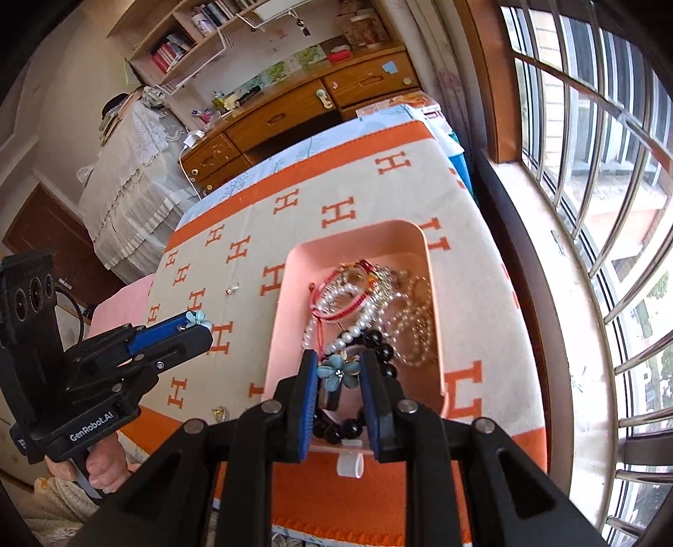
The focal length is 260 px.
<question>depth from camera for the tray at <435, 320>
I need it in cm. Leave out the unit.</question>
<answer>14.9</answer>
<question>Can you tell how far the blue flower at <339, 370> is from the camera? I need it in cm. Leave out the unit.</question>
<answer>11.8</answer>
<question>What is the distance between the camera and the blanket at <471, 236>? I need it in cm. Leave out the unit.</question>
<answer>21.7</answer>
